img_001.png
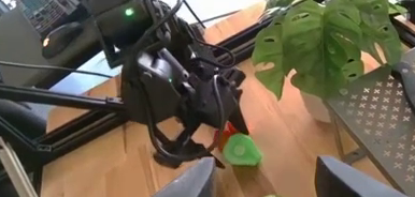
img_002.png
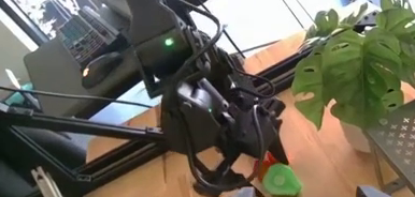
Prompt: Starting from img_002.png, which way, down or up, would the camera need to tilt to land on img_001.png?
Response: down

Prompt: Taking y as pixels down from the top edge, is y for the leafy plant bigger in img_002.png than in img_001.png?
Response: yes

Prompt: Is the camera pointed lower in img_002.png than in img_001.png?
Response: no

